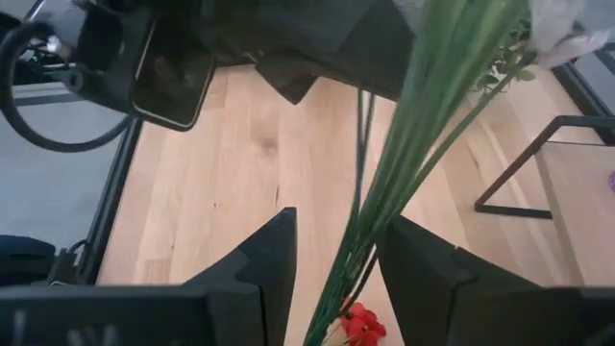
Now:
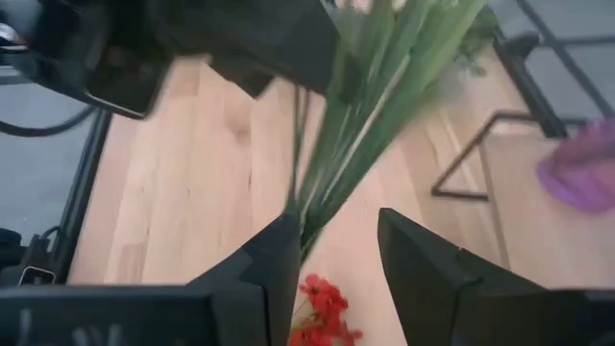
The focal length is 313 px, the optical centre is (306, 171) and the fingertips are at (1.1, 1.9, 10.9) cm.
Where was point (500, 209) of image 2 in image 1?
[565, 220]
